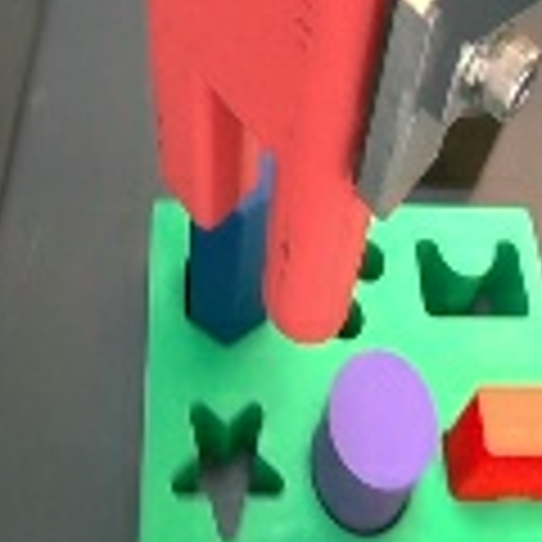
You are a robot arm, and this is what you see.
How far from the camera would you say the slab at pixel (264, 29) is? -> about 0.138 meters
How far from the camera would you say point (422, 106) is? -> about 0.123 meters
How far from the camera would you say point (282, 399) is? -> about 0.381 meters
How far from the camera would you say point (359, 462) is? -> about 0.322 meters
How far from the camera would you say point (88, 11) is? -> about 0.535 meters
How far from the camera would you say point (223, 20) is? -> about 0.147 meters
